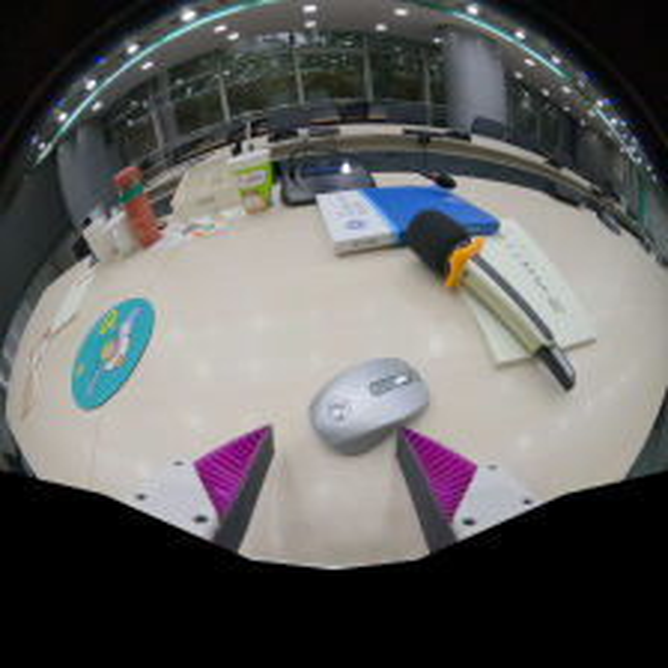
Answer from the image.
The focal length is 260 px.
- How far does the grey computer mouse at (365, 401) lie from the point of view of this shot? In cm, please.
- 18.7 cm from the camera.
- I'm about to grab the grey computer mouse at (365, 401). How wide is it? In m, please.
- About 0.058 m.
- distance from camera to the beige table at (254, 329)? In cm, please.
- Somewhere near 28.6 cm.
